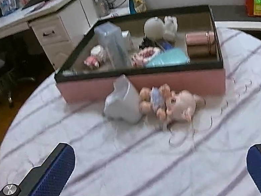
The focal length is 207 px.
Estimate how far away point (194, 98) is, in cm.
28.9
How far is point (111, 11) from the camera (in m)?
1.54
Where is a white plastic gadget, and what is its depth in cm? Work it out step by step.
Location: (123, 104)
Edge pixels: (120, 120), (129, 81)
Size in pixels = sqrt((129 - 120)**2 + (120 - 81)**2) = 40 px
Physical size ~ 5.6 cm
Distance from the camera = focal length * physical size / size in pixels = 207 * 5.6 / 40 = 29.0 cm
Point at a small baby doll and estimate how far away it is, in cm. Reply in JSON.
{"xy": [171, 105], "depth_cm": 26.9}
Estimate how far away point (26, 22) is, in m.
1.18
